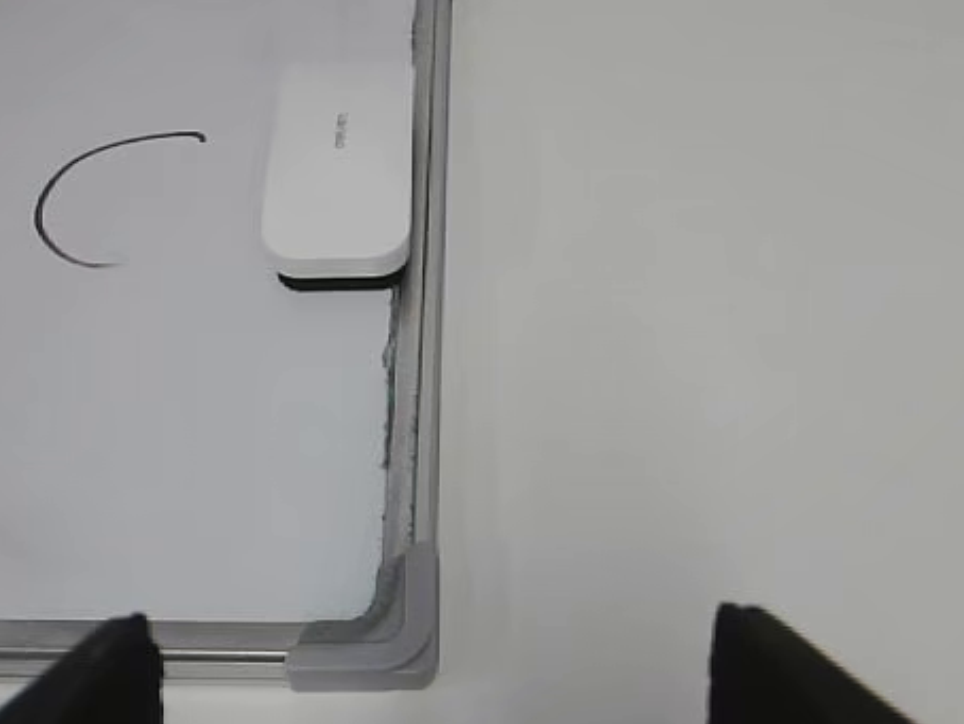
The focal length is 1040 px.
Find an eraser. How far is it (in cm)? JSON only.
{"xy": [340, 168], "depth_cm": 45.3}
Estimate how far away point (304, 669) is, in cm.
33.1
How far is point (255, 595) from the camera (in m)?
0.355
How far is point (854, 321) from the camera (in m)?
0.423
